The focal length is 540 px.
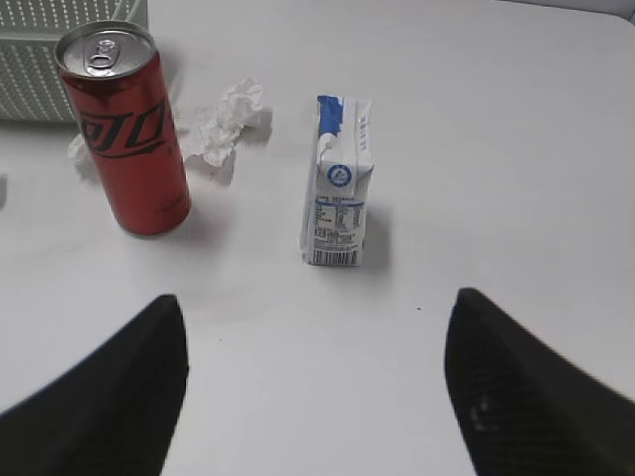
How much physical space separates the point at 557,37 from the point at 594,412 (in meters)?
0.62

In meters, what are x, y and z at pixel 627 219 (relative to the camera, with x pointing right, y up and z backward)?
(0.249, 0.015, -0.432)

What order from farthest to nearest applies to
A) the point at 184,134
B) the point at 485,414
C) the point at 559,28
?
the point at 559,28
the point at 184,134
the point at 485,414

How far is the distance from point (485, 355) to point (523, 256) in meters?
0.33

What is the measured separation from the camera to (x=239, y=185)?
433 millimetres

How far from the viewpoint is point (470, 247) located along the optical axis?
0.41 metres

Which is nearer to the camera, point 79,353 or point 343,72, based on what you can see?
point 79,353

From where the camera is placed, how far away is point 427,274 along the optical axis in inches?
15.33

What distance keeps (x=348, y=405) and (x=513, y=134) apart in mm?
299

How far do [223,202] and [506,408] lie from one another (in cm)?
35.1

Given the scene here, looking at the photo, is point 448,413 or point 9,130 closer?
point 448,413

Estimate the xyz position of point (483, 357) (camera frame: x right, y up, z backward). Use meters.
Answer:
(0.030, -0.022, -0.099)

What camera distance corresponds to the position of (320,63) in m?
0.54

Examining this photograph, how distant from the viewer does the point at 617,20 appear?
625 mm

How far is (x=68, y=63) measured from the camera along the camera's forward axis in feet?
0.96

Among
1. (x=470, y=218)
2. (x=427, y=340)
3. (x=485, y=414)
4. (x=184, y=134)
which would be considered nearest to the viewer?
(x=485, y=414)

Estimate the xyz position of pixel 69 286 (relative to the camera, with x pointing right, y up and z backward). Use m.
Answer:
(-0.166, -0.032, -0.368)

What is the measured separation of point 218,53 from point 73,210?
0.23 meters

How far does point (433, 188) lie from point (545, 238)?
9.4 cm

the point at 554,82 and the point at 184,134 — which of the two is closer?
the point at 184,134

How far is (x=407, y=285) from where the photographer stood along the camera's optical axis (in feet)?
1.25

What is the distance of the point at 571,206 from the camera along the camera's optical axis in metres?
0.44

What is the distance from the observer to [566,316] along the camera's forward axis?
37.4cm
